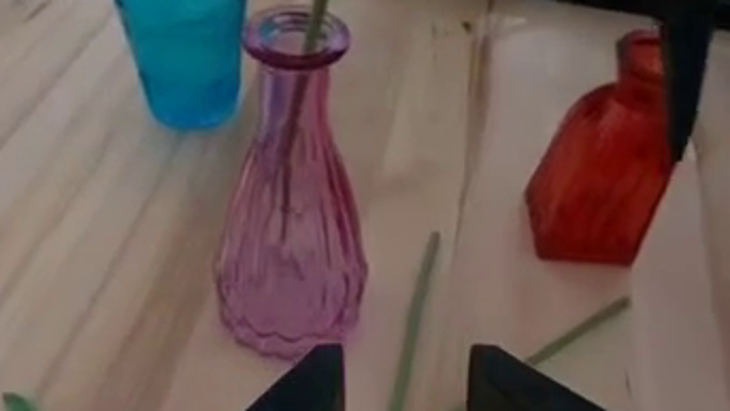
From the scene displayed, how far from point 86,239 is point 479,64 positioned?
11.00 inches

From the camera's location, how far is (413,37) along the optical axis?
1.622ft

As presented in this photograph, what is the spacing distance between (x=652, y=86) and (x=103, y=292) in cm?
26.4

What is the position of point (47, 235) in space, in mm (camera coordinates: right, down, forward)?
(-159, 15, 341)

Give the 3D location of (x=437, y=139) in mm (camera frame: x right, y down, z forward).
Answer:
(43, -39, 420)

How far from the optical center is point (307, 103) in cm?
23.2

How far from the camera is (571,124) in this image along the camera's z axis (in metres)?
0.339

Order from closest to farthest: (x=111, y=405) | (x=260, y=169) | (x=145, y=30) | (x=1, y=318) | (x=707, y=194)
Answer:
(x=260, y=169), (x=111, y=405), (x=1, y=318), (x=145, y=30), (x=707, y=194)

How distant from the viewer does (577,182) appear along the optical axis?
0.334 meters

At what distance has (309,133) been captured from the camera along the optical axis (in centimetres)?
24.2

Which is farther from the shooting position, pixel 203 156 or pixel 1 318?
pixel 203 156

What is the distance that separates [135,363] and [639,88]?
0.820 feet

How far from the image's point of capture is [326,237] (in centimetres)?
27.1

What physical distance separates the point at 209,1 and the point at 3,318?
185 millimetres

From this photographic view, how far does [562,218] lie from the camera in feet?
1.134

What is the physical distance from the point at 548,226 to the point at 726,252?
0.107m

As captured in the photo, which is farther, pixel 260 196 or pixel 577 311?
pixel 577 311

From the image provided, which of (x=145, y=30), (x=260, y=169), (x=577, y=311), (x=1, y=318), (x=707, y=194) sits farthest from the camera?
(x=707, y=194)

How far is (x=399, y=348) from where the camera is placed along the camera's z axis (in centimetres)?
31.4

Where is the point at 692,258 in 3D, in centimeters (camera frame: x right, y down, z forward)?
(17.5, 2.9, 36.9)

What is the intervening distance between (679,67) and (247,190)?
0.503ft

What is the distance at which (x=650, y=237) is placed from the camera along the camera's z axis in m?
0.378

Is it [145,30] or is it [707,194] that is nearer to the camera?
[145,30]
